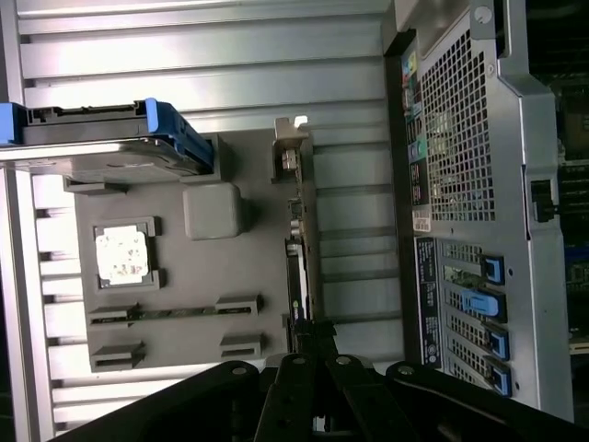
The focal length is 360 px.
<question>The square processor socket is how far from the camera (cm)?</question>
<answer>31.2</answer>
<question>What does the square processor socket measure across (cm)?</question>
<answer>4.9</answer>
